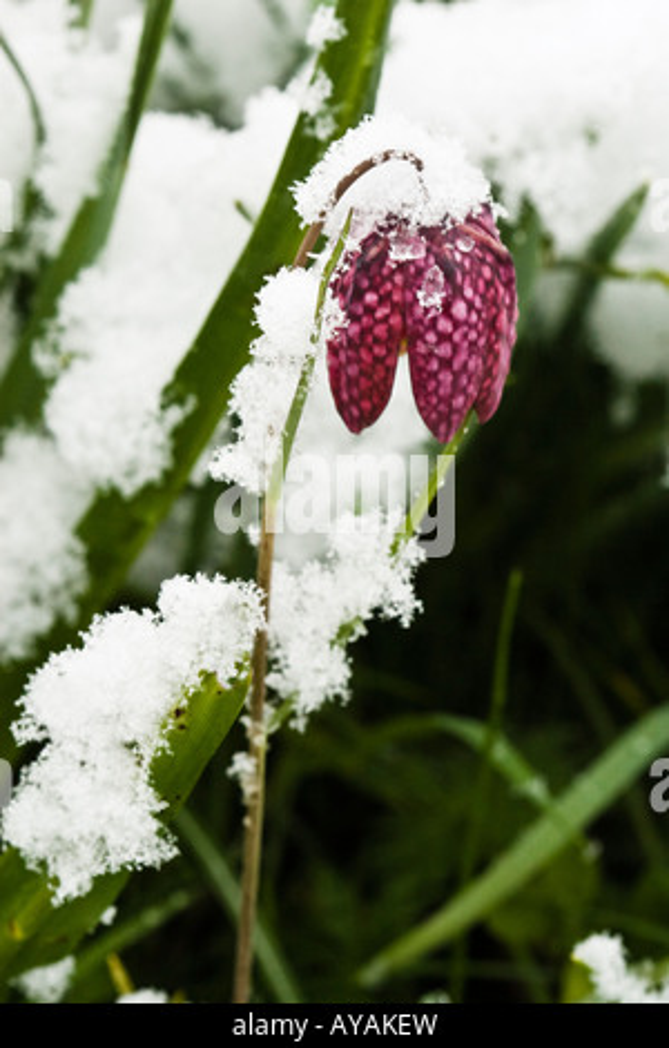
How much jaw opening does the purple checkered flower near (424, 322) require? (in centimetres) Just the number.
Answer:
3.1
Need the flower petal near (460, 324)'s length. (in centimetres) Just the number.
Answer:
3.6
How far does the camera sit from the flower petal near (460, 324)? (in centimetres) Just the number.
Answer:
29.7
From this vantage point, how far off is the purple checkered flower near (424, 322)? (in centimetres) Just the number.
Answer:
29.7
